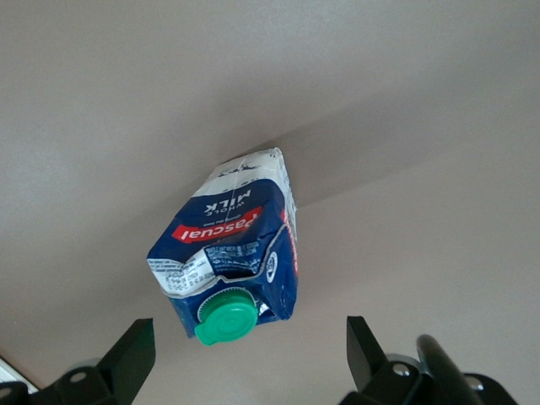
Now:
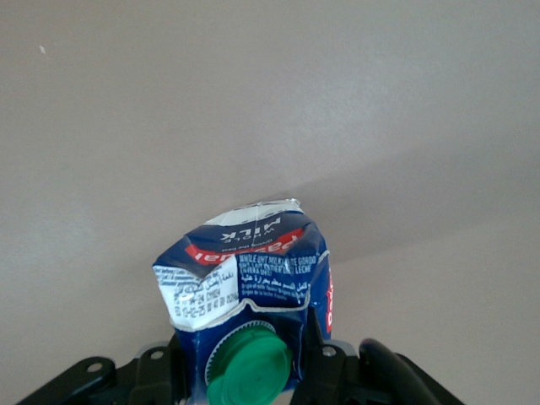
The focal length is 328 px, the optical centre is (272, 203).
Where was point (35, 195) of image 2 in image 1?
[21, 159]
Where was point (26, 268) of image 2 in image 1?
[33, 224]
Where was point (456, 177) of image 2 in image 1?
[414, 114]
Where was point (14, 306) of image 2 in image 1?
[33, 255]
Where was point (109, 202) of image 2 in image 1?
[93, 161]
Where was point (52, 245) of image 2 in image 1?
[51, 203]
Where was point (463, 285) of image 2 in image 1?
[417, 208]
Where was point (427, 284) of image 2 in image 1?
[386, 209]
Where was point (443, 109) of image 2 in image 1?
[405, 46]
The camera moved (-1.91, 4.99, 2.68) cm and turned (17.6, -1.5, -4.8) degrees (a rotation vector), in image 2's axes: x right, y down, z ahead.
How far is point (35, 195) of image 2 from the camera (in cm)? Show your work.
In image 1: (21, 159)
Lens distortion: small
Corrected for the turn = (21, 159) rotated by (-17.6, 1.5, 4.8) degrees = (35, 240)
Parallax in y = 240 − 195 = 45 px
Pixels from centre = 240 − 203 = 37 px
Depth = (focal length × move down − pixels from centre × move ahead) / parallax = (328 × 4.99 − 37 × 2.68) / 45 = (1636.72 − 99.16) / 45 = 1537.56 / 45 = 34.2 cm
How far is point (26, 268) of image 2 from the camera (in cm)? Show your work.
In image 1: (33, 224)
Lens distortion: small
Corrected for the turn = (33, 224) rotated by (-17.6, 1.5, 4.8) degrees = (27, 308)
Parallax in y = 308 − 268 = 40 px
Pixels from centre = 308 − 203 = 105 px
Depth = (focal length × move down − pixels from centre × move ahead) / parallax = (328 × 4.99 − 105 × 2.68) / 40 = (1636.72 − 281.4) / 40 = 1355.32 / 40 = 33.9 cm
